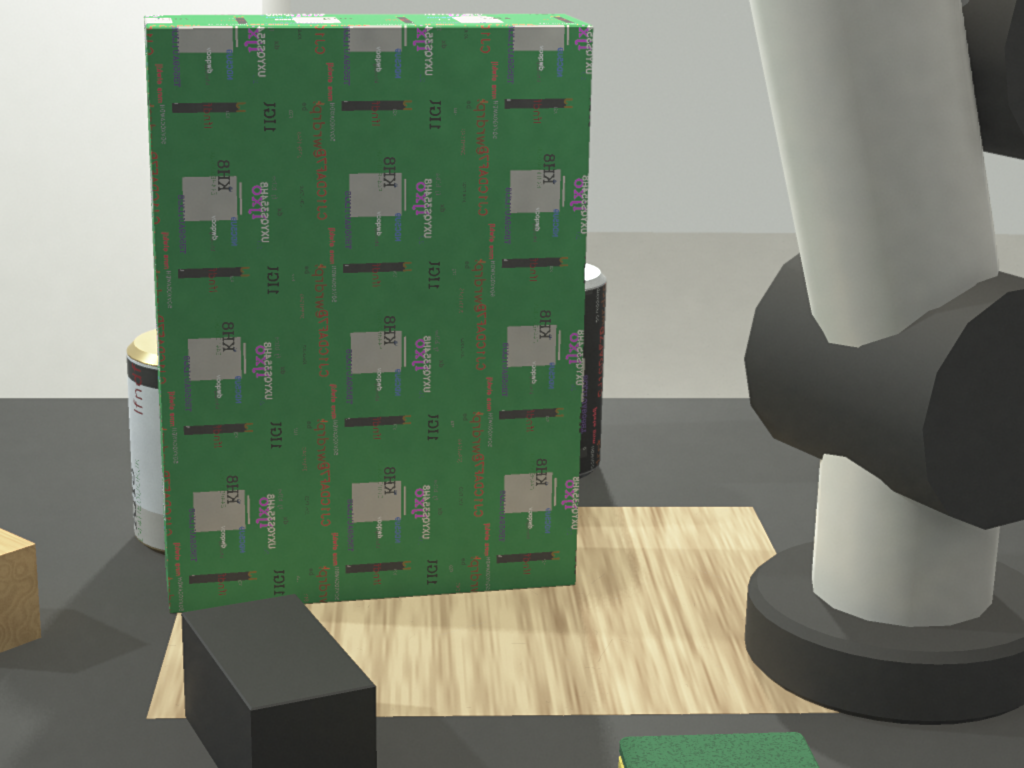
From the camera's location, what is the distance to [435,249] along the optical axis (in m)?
0.855

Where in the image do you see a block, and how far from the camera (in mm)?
[275, 689], 697 mm

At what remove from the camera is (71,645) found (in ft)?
2.773

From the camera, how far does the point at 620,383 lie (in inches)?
156.44

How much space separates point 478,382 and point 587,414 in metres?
0.194

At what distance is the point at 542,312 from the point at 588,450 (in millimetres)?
211

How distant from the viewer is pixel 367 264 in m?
0.850

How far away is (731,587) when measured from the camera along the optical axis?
3.034ft

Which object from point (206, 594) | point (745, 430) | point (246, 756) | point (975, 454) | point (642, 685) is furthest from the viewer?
point (745, 430)

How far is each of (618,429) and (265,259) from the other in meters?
0.387

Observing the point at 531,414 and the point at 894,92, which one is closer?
the point at 894,92

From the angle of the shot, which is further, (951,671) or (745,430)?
(745,430)

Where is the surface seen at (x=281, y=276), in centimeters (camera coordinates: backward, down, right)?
(-84.3, -5.0, -10.8)

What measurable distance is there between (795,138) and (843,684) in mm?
238

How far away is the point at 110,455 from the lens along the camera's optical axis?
110.1cm

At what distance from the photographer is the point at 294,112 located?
822 mm

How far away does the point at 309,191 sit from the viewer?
834 mm

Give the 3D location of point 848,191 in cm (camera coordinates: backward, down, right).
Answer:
(-73.1, -7.8, 13.6)
